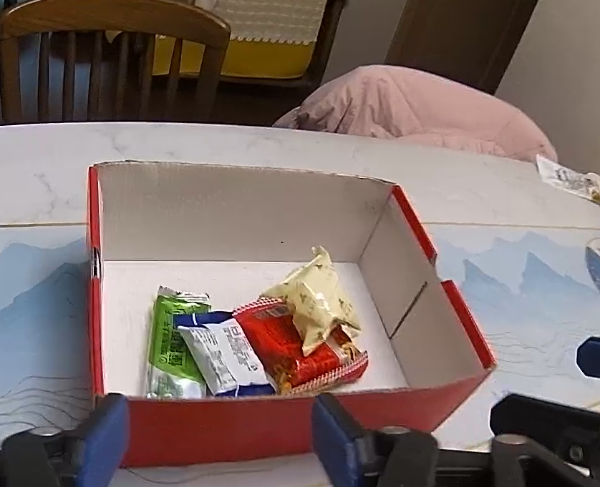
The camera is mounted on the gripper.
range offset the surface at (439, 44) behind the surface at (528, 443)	94 in
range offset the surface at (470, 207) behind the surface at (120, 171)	13 in
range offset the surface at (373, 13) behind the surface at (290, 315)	70 in
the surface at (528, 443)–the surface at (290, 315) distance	14 in
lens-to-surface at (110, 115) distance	82 in
